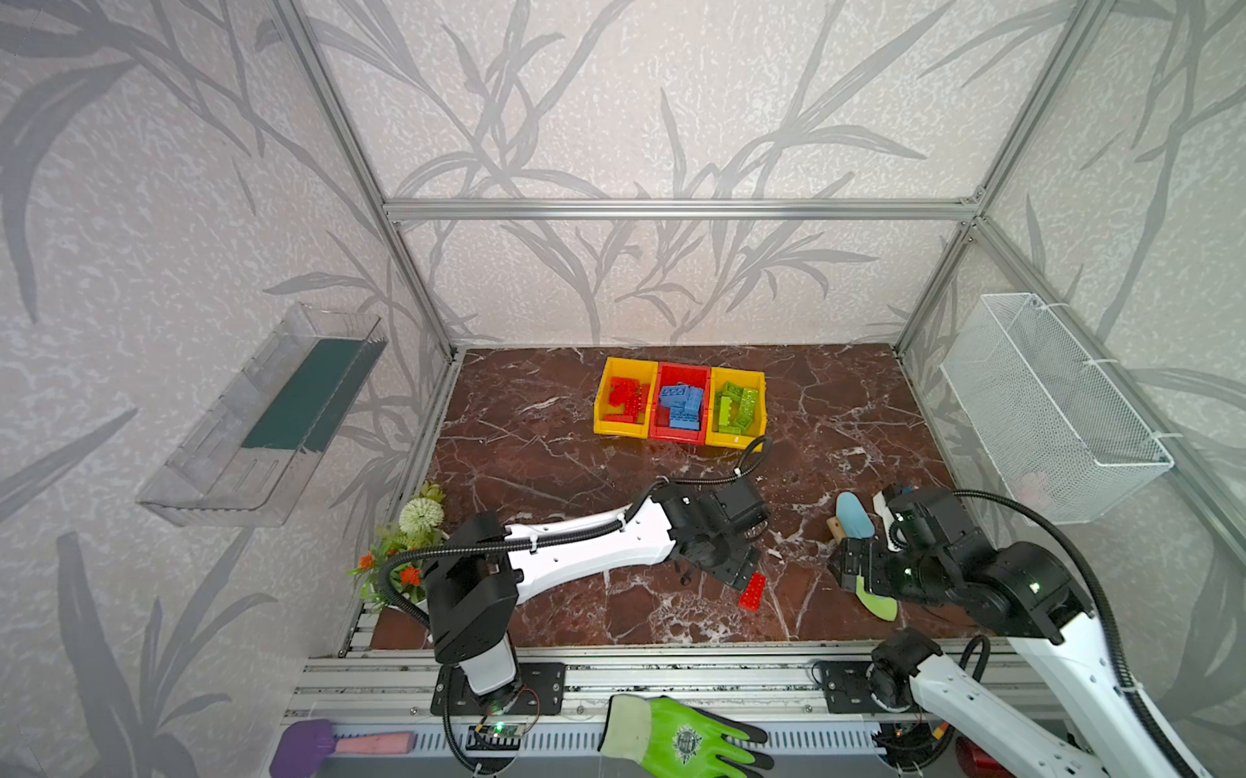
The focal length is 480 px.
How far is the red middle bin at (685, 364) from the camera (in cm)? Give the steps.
Edge pixels: (659, 361), (711, 366)
Physical span ≈ 11.8 cm
Span in the image = sqrt((711 - 659)^2 + (366 - 361)^2) = 52 px
Depth = focal length * physical span / span in the image = 480 * 11.8 / 52 = 108.9 cm
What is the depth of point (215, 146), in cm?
62.3
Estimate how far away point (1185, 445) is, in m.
0.607
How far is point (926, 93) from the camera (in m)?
0.824
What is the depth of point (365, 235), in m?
0.935
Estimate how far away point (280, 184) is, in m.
0.732
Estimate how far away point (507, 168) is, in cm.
91.7
